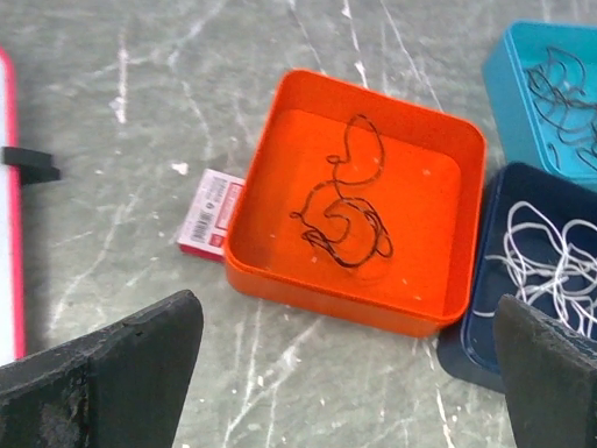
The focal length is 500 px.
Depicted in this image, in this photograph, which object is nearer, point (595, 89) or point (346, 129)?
point (346, 129)

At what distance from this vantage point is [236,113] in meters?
0.472

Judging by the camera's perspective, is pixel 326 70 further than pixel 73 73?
Yes

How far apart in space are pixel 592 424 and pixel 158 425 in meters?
0.095

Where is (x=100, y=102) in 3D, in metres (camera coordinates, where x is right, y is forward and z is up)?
(-0.167, 0.460, 0.103)

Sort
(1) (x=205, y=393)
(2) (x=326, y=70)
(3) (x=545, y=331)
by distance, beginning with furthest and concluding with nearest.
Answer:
(2) (x=326, y=70)
(1) (x=205, y=393)
(3) (x=545, y=331)

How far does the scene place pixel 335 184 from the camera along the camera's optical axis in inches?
17.67

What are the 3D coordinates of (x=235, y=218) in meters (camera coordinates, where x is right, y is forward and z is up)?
(-0.043, 0.368, 0.004)

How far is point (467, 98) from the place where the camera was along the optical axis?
513mm

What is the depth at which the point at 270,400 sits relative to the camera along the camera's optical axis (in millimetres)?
372

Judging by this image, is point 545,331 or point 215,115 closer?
point 545,331

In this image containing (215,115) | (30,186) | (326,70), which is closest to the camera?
(30,186)

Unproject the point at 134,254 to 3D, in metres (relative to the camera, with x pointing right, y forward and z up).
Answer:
(-0.125, 0.408, -0.024)

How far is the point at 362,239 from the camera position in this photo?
43.1 centimetres

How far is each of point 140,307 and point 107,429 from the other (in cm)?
30.3

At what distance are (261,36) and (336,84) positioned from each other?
12.5 cm

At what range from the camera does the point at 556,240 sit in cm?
44.7

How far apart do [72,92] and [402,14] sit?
33.9cm

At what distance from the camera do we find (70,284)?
393 millimetres

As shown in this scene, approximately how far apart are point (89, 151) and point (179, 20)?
163mm

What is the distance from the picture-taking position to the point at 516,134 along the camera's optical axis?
467 millimetres

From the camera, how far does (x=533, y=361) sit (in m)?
0.107

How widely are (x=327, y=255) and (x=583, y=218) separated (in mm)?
243
